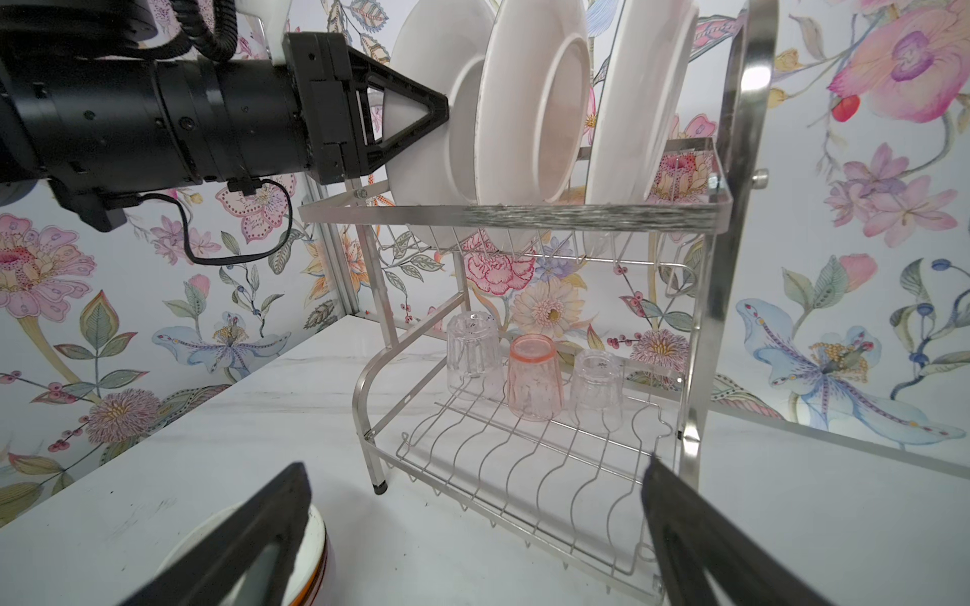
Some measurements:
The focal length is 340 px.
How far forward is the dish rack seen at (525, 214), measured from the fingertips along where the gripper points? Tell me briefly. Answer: 112 mm along the approach axis.
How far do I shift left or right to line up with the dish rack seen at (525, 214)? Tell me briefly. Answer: 30 mm to the right, roughly.
